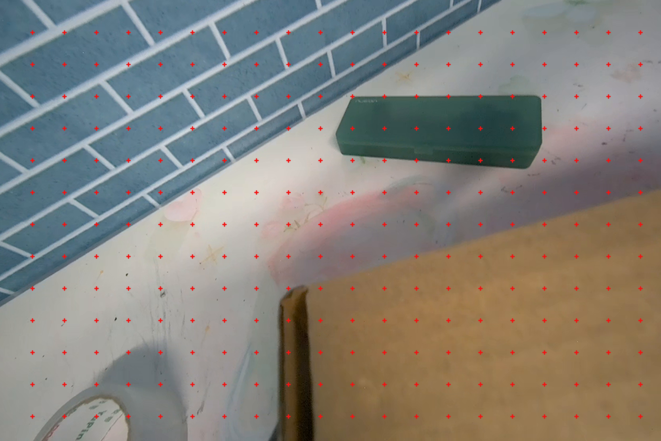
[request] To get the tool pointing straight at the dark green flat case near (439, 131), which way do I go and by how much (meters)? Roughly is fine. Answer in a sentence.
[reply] The end effector points straight at the dark green flat case near (439, 131) after shifting 0.11 metres to the right and 0.05 metres up.
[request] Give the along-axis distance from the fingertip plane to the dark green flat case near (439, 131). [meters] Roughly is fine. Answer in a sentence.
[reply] The forward distance from the fingertips along the tool axis to the dark green flat case near (439, 131) is 0.22 metres.
